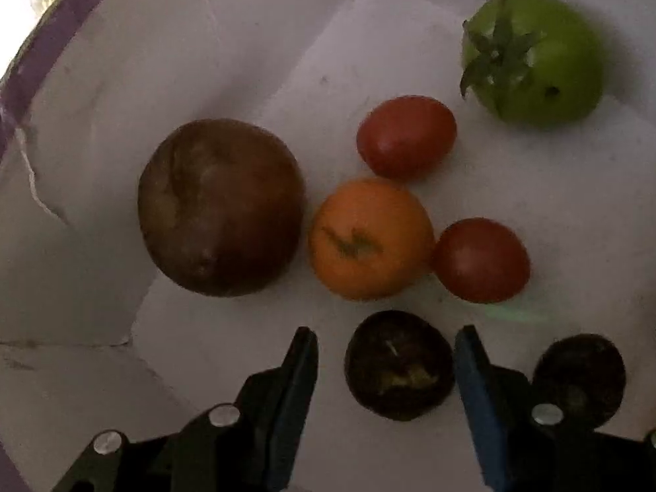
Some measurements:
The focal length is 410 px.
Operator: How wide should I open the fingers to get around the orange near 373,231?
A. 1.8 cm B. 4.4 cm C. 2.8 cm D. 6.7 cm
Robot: B. 4.4 cm
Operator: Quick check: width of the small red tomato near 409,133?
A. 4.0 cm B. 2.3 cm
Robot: A. 4.0 cm
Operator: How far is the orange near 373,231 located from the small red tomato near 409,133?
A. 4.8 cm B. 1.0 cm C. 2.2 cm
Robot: A. 4.8 cm
